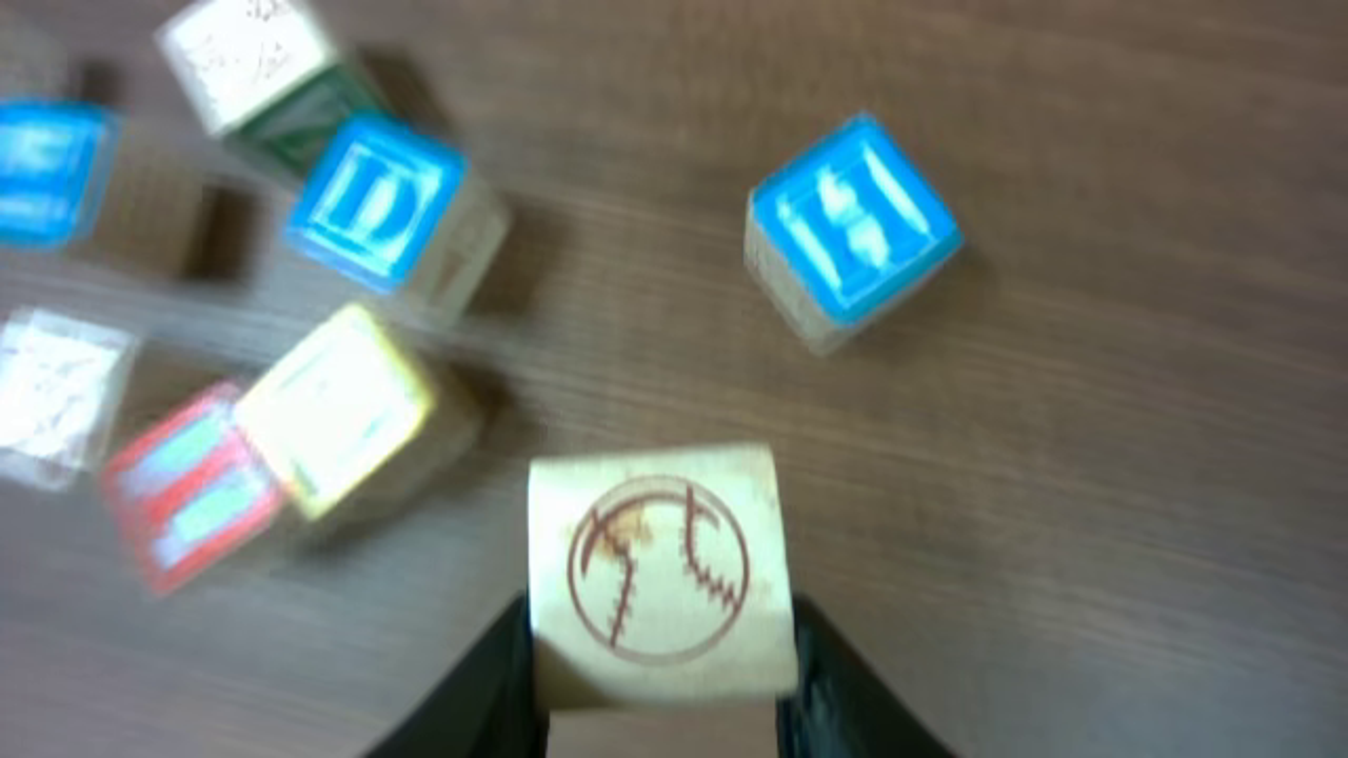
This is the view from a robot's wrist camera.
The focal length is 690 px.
Input: After flipping this image so top swaps with bottom, is the blue block at <382, 188> on the right or left?
Output: Left
Input: Would it be incorrect to say the cube at <854, 234> sits farther from the lens than the circle?
Output: No
Input: Reading the photo row by row from the top, which of the cube at <854, 234> or the circle would you reach first?
Output: The cube
Input: To set a cup at the far left of the pair in the image, next to which object should it go, the blue block at <382, 188> or the cube at <854, 234>?
Output: The blue block
Input: With y pointing up, when moving the mouse from the cube at <854, 234> to the circle, is the vertical offset negative or positive?
Output: Negative
